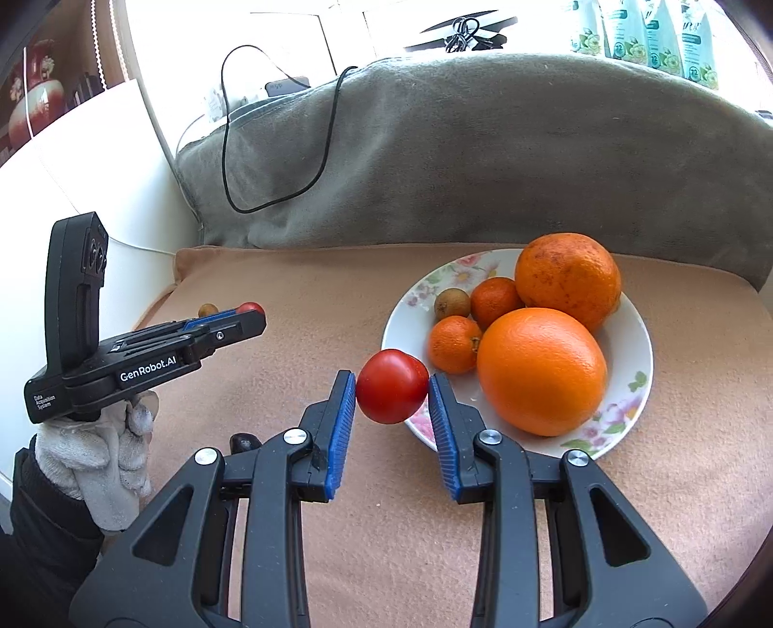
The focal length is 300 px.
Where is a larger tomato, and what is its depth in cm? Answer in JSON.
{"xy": [393, 387], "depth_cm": 11.6}
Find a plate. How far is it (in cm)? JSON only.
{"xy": [633, 348], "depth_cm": 13.9}
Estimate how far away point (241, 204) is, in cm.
34.8
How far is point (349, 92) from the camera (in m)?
0.212
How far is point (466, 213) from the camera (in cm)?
24.7
